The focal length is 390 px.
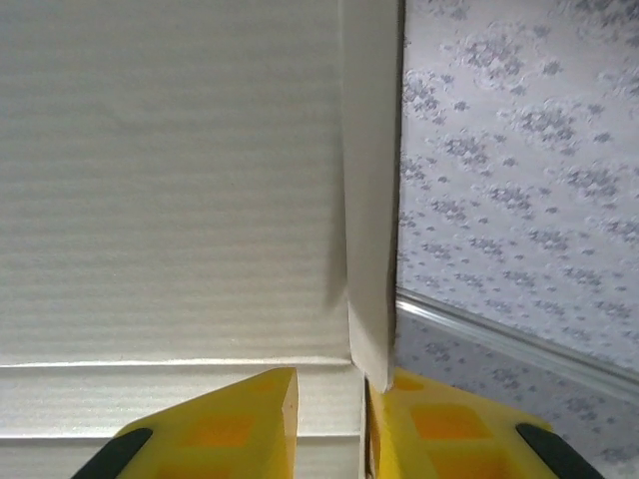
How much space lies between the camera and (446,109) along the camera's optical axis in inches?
15.87

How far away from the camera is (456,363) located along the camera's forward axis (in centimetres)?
75.0

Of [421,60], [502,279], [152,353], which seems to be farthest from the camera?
[502,279]

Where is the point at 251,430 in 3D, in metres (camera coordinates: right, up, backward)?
(-0.012, -0.031, -0.063)

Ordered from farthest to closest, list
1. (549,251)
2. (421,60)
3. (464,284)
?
(464,284) > (549,251) > (421,60)

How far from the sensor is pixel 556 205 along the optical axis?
44.6cm

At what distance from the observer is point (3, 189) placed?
0.10 m

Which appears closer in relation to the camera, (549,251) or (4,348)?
(4,348)

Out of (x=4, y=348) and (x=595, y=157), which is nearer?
(x=4, y=348)

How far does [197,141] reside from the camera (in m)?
0.09

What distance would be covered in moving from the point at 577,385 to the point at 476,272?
0.31 m

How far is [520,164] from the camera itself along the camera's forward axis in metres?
0.42

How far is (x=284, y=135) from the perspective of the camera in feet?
0.29

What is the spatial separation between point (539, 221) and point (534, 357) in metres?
0.38

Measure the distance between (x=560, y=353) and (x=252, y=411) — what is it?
0.81m

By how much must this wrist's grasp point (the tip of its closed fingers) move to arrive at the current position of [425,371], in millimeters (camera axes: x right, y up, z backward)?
(193, -218, -657)

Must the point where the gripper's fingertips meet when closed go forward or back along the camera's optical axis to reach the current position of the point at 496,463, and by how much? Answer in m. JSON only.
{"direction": "back", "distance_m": 0.037}

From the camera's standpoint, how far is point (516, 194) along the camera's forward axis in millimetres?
458

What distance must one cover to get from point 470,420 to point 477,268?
0.60 meters

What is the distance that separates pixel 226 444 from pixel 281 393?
0.02 m

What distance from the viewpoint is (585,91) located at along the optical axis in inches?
12.92

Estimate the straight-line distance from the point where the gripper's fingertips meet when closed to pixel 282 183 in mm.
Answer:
50

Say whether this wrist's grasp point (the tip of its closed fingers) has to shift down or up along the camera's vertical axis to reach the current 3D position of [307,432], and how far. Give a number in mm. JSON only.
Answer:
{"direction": "down", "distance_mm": 22}

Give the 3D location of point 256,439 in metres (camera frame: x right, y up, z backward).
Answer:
(-0.011, -0.031, -0.061)

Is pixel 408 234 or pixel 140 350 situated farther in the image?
pixel 408 234

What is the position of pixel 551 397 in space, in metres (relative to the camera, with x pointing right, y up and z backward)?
(0.411, -0.285, -0.701)

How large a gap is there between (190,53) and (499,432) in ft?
0.31
